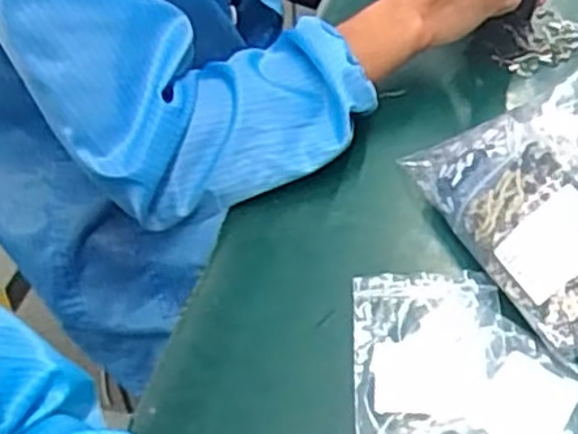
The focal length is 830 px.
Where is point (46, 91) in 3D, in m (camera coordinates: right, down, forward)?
(-0.158, -0.083, 0.581)

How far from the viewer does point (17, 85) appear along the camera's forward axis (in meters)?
0.748

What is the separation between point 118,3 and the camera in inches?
22.91

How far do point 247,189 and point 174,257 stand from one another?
0.273m

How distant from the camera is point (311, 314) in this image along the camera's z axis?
1.804ft

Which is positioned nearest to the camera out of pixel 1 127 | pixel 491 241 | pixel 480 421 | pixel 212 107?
pixel 480 421

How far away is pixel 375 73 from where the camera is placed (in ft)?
2.153

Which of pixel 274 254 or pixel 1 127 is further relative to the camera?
pixel 1 127

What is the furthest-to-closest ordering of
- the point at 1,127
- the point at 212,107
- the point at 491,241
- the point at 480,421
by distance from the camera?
the point at 1,127, the point at 212,107, the point at 491,241, the point at 480,421

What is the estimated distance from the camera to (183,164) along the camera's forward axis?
2.027 ft

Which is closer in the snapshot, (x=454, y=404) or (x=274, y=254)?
(x=454, y=404)

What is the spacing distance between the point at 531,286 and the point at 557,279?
17mm

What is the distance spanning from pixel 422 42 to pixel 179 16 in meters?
0.192

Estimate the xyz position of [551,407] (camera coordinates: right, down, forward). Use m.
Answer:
(0.158, 0.115, 0.481)

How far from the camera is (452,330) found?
528 millimetres

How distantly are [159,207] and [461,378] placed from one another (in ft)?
0.846

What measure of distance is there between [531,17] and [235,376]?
1.406 feet

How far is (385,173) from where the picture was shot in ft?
2.099

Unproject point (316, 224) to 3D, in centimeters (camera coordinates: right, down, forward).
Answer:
(2.2, 0.6, 61.1)

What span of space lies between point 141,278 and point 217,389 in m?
0.352

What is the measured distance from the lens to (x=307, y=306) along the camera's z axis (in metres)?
0.554

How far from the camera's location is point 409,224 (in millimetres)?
598

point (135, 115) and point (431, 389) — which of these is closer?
point (431, 389)
